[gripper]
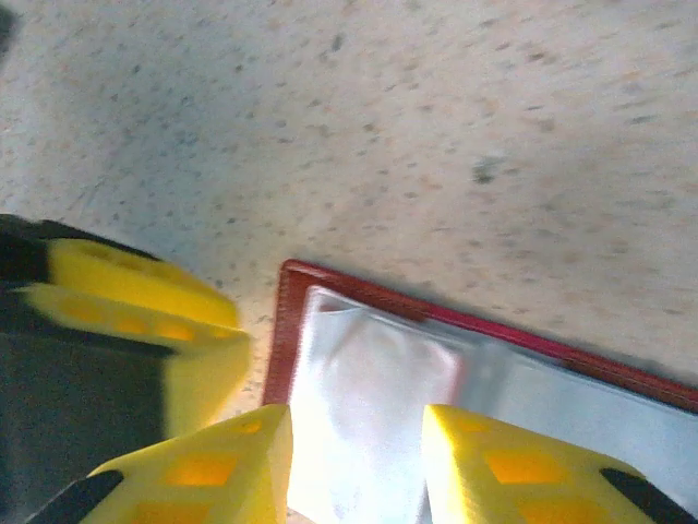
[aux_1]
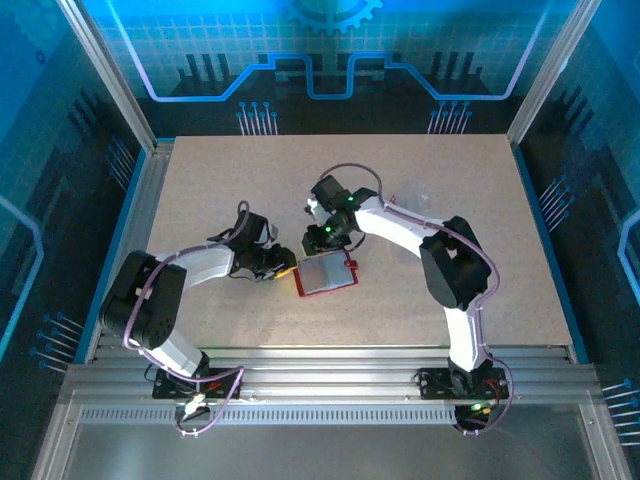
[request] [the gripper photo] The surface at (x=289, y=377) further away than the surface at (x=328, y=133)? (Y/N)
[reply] Y.
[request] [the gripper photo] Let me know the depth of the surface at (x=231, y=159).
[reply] About 16.7 cm.
